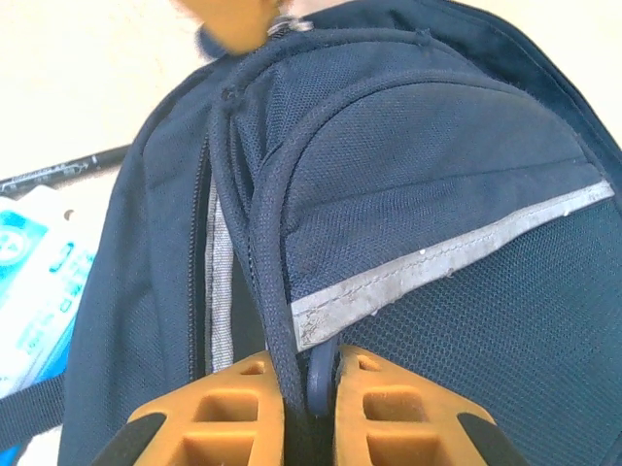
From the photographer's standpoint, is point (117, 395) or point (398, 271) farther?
point (117, 395)

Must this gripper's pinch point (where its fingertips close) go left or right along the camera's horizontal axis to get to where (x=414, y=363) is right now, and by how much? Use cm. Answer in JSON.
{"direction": "right", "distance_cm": 3.0}

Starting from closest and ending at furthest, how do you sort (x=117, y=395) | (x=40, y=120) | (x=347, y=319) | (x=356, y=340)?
1. (x=347, y=319)
2. (x=356, y=340)
3. (x=117, y=395)
4. (x=40, y=120)

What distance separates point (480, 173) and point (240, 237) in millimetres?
89

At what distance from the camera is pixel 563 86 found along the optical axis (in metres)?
0.213

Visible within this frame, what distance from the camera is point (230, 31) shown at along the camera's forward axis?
0.431 ft

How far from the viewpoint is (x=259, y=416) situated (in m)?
0.063

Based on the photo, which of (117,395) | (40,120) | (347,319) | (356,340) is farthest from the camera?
(40,120)

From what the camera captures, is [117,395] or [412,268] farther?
[117,395]

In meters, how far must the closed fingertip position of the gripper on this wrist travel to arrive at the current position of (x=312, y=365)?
0.023

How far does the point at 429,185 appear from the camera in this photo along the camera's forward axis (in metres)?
0.113

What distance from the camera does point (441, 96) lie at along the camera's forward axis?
125mm

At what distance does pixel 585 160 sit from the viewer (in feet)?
0.590

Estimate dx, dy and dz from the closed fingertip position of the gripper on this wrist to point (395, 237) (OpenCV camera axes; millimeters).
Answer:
(21, -32, 1)

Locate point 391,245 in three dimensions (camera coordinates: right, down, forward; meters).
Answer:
(0.020, 0.004, 0.093)

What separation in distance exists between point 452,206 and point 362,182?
0.102 ft

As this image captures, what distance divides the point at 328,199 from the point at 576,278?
0.407 feet

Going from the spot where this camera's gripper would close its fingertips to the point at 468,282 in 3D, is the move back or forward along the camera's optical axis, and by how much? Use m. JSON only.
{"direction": "forward", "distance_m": 0.032}

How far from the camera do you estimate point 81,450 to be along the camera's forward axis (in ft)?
0.428

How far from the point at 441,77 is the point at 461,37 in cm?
10.9

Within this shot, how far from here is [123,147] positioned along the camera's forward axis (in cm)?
23.4

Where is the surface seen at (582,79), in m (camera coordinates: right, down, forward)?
(0.237, -0.131, 0.328)

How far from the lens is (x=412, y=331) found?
111 mm

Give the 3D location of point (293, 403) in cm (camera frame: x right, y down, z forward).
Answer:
(-0.3, 3.1, 6.8)

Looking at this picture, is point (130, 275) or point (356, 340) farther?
point (130, 275)

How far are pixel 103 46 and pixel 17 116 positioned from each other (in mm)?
71

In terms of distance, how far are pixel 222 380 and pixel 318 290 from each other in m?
0.026
